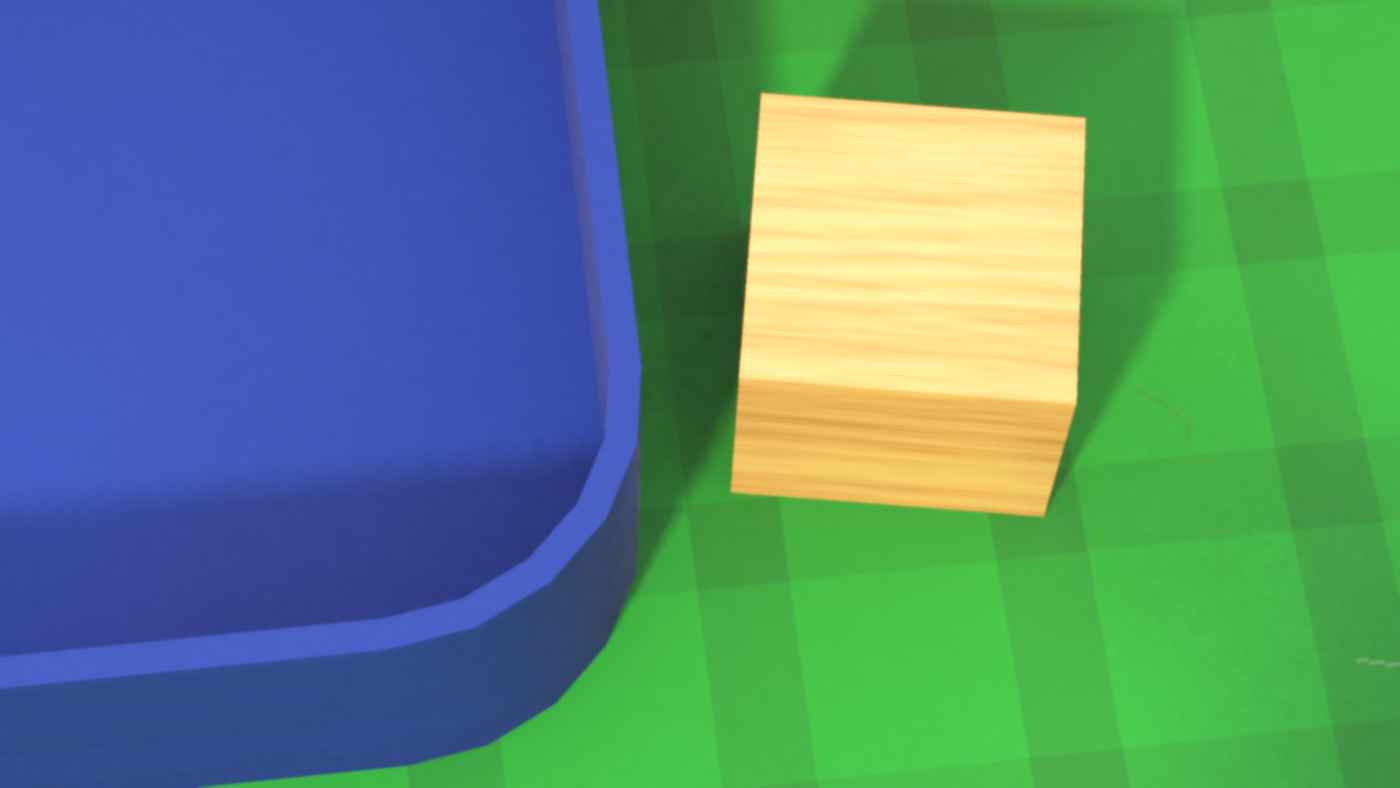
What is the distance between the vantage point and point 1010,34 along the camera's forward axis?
549mm

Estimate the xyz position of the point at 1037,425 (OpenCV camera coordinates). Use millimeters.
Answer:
(48, 4, 484)

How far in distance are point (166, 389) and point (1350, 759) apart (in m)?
0.184

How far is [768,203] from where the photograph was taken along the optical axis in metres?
0.489

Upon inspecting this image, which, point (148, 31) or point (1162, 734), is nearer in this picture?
point (1162, 734)

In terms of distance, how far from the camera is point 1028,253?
487mm

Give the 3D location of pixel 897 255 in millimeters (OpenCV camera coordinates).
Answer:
(28, -20, 486)

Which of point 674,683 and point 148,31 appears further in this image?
point 148,31

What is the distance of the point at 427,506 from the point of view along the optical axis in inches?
20.03

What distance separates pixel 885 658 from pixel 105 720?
11.5cm

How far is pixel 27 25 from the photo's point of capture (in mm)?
542

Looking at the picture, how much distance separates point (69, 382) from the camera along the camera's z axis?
0.516 metres

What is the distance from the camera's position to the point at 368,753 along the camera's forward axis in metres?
0.488

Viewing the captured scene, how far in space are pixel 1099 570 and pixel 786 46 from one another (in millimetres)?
101

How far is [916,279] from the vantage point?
1.589 ft

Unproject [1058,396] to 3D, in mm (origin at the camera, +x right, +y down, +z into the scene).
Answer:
(50, 0, 477)

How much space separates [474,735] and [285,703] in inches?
1.40

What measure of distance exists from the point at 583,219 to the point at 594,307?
0.016 metres

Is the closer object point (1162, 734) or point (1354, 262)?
point (1162, 734)

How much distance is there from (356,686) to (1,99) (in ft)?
0.424

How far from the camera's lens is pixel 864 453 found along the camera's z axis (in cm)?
49.8
